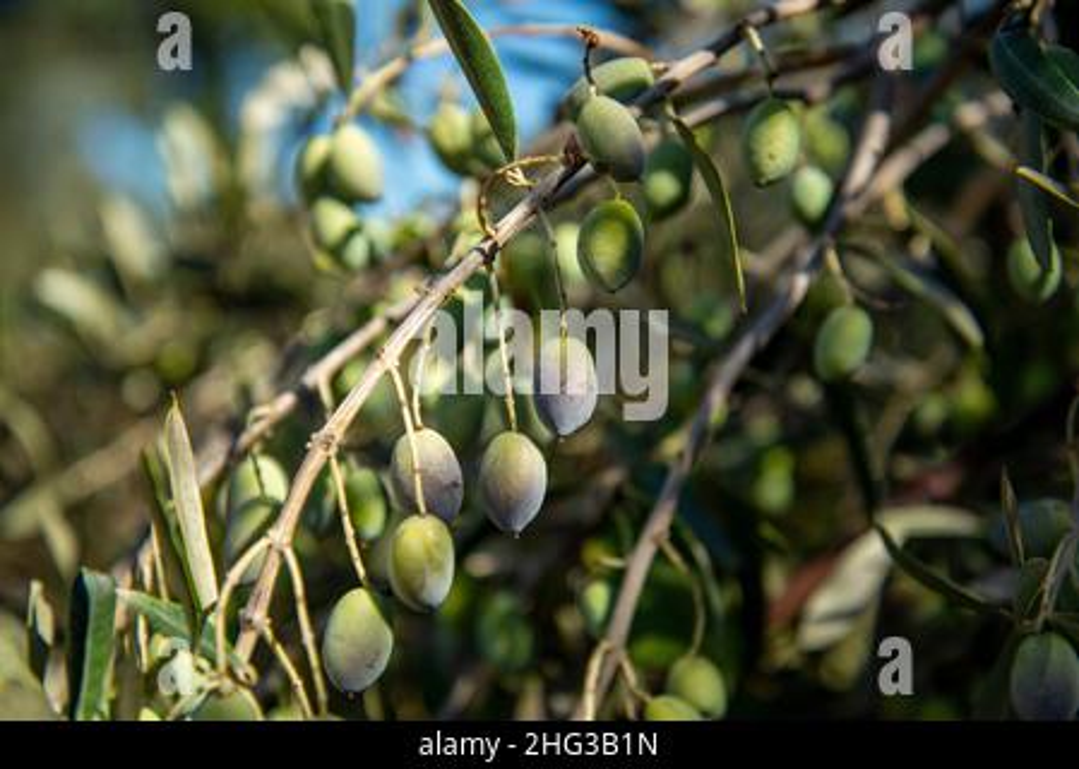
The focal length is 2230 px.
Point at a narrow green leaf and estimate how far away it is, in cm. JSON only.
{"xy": [188, 508], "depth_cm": 45.4}
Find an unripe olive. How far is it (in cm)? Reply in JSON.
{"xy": [356, 642], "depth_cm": 44.9}
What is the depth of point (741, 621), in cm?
62.7
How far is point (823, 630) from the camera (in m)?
0.656
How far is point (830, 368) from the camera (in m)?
0.560
